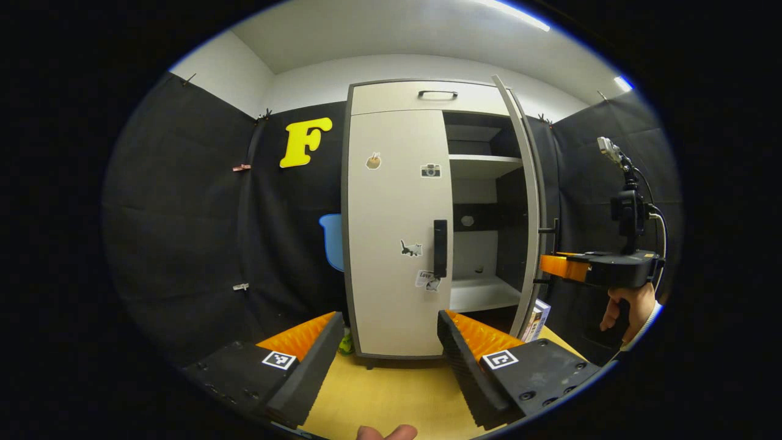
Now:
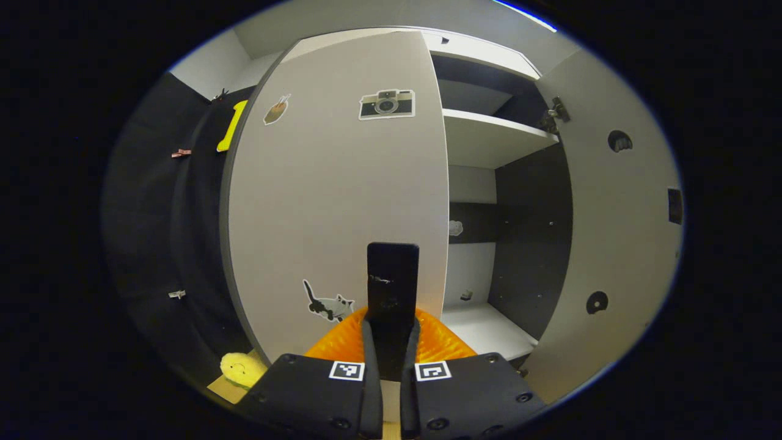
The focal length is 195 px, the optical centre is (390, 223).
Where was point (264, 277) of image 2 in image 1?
[371, 244]
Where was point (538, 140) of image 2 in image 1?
[514, 164]
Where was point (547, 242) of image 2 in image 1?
[523, 226]
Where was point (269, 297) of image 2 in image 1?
[371, 255]
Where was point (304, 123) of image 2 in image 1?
[389, 169]
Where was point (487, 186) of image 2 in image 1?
[490, 190]
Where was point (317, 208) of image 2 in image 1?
[402, 210]
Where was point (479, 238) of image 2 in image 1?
[485, 227]
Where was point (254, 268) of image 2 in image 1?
[365, 240]
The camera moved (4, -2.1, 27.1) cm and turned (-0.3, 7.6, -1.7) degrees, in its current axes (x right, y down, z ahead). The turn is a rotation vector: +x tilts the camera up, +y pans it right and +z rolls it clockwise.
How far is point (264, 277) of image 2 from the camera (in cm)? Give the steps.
In image 1: (371, 244)
Lens distortion: too large to triangulate
Estimated depth ≈ 19.1 cm
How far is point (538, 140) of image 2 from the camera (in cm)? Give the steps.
In image 1: (514, 164)
Lens distortion: too large to triangulate
Estimated depth ≈ 24.9 cm
